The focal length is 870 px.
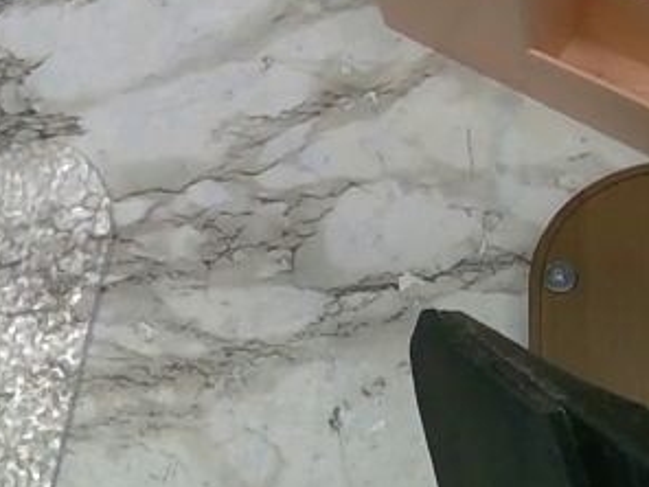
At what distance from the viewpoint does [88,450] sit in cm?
38.8

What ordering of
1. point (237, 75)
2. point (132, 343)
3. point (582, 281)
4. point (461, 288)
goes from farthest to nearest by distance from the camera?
point (237, 75), point (132, 343), point (461, 288), point (582, 281)

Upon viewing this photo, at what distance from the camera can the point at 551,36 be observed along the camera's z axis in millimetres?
356

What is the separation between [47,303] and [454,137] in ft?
0.689

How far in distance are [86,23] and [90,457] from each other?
0.235 metres

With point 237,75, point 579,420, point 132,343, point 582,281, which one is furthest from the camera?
point 237,75

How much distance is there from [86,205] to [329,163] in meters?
0.126

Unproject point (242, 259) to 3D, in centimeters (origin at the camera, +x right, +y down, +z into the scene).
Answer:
(-3.9, 0.7, 39.9)

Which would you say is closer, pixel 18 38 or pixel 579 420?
pixel 579 420

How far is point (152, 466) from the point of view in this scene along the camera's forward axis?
14.92 inches

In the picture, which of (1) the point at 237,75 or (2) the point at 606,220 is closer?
(2) the point at 606,220

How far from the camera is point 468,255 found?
375 millimetres

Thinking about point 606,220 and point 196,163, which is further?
point 196,163

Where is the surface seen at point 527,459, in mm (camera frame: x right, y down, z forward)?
(23, 25, 105)

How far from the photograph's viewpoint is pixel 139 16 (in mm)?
457

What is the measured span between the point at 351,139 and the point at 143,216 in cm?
10.8

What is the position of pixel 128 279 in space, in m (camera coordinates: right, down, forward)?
(-0.095, 0.017, 0.409)

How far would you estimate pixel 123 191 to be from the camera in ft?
1.395

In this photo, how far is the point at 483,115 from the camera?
393mm

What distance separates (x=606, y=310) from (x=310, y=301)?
12.1 cm

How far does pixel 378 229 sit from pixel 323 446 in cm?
9.7

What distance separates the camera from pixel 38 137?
448 mm

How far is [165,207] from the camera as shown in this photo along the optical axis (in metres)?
0.417
